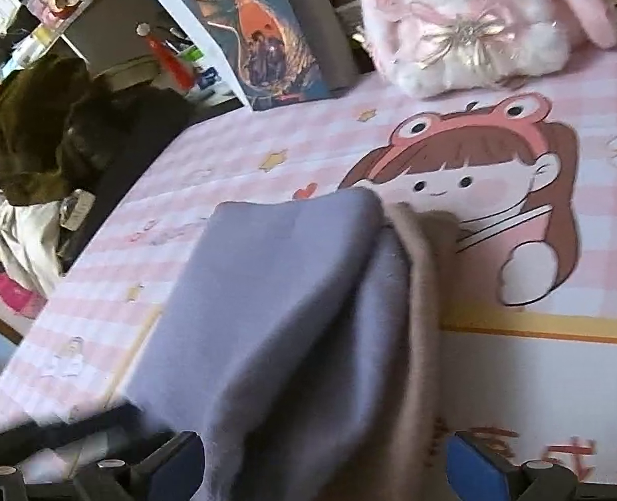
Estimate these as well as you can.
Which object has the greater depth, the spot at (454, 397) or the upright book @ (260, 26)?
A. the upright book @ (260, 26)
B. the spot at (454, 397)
A. the upright book @ (260, 26)
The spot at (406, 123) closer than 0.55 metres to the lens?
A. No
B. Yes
B. Yes
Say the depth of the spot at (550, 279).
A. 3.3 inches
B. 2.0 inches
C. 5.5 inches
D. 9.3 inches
D. 9.3 inches
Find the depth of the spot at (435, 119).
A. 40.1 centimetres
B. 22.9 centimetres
A. 40.1 centimetres
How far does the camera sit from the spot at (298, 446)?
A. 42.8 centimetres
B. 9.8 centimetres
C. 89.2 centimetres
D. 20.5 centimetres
D. 20.5 centimetres
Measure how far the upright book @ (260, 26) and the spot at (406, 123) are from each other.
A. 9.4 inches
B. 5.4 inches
A. 9.4 inches
